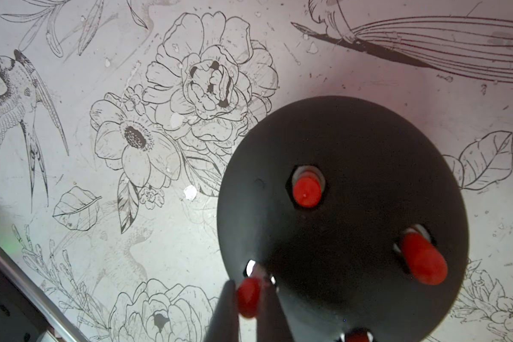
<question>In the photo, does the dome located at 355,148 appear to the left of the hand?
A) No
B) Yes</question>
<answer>A</answer>
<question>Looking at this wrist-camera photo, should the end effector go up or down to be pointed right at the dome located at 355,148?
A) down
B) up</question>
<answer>B</answer>
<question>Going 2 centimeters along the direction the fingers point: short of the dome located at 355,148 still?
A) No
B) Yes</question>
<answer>B</answer>
